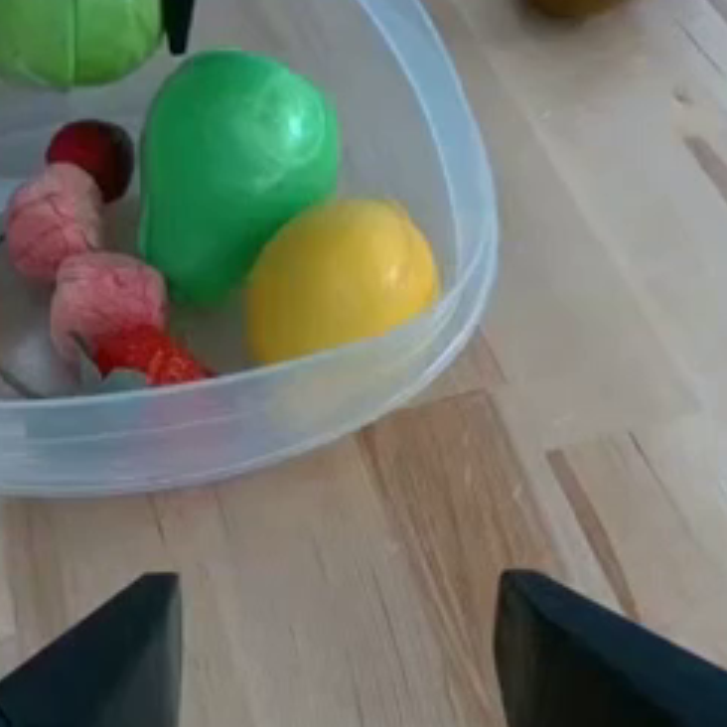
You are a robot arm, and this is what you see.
**What's the produce seen at (236, 135)'s width?
(A) 8 cm
(B) 6 cm**
(B)

**the depth at the yellow lemon seen at (344, 278)?
(A) 70 cm
(B) 126 cm
(C) 39 cm
(D) 21 cm**
(D)

